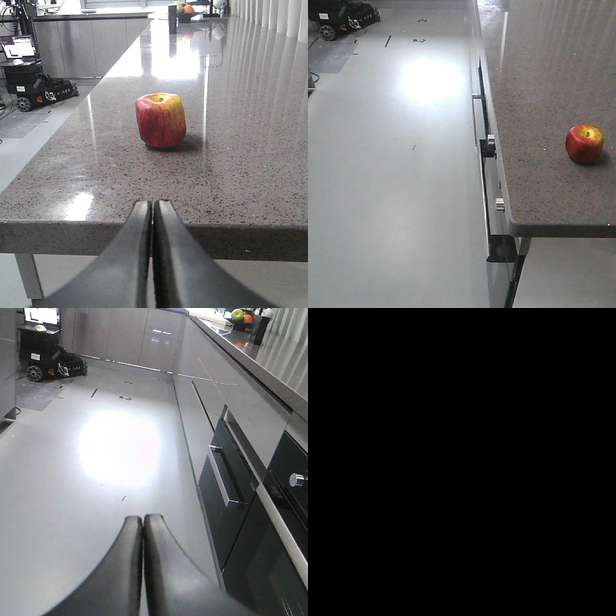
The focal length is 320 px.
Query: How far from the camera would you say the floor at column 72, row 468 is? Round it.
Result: Roughly 1.9m
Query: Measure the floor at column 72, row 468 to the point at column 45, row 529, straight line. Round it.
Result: Roughly 0.5m
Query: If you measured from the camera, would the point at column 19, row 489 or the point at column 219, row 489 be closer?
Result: The point at column 219, row 489
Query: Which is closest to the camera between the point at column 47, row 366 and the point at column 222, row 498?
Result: The point at column 222, row 498
